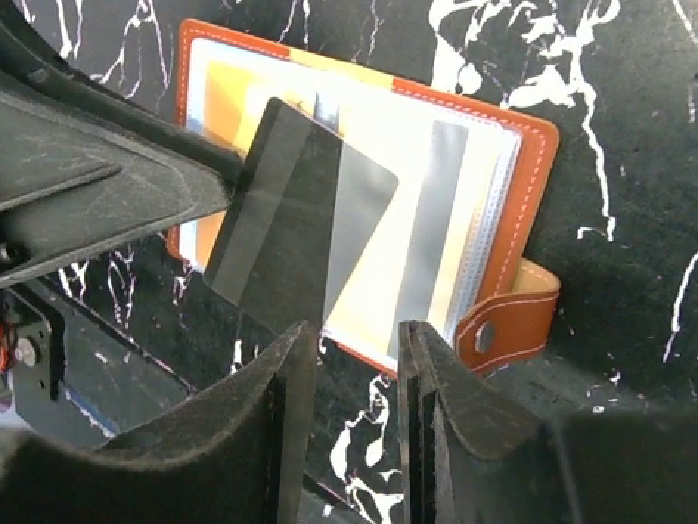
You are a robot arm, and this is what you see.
how much left or right till im lined up with the card holder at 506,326
A) 4.2 cm to the right
B) 4.2 cm to the left
A)
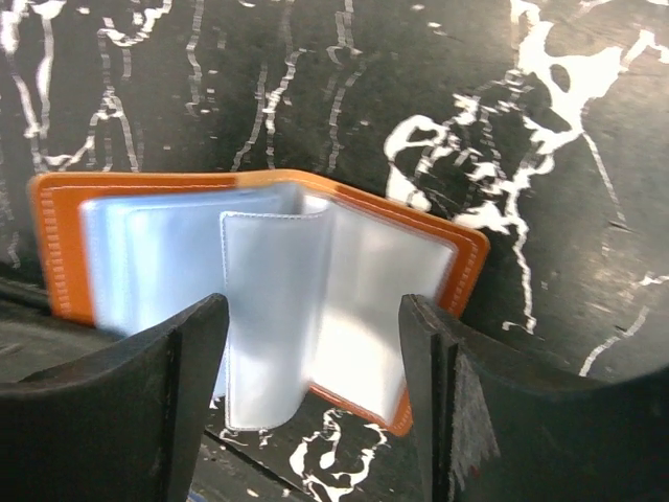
how much left or right till im lined up with the leather at 59,192
A) 7.1 cm to the right
B) 7.1 cm to the left
B)
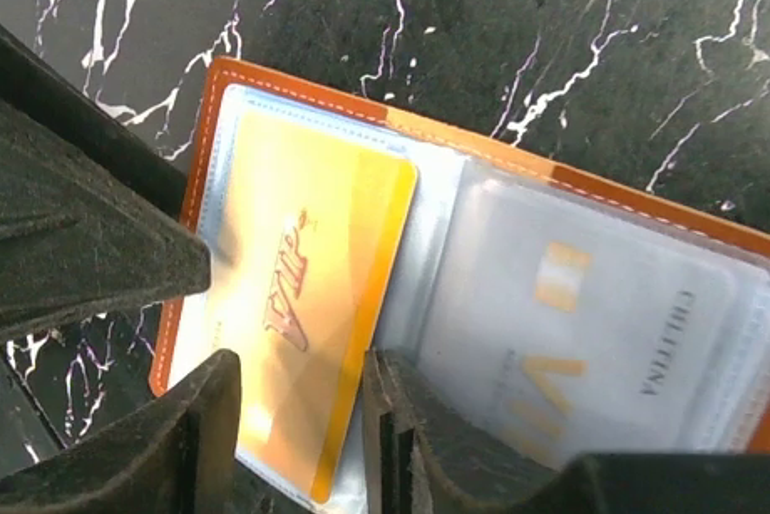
how much left or right till im lined up with the yellow-orange card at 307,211
Give it in cm.
0.2 cm to the right
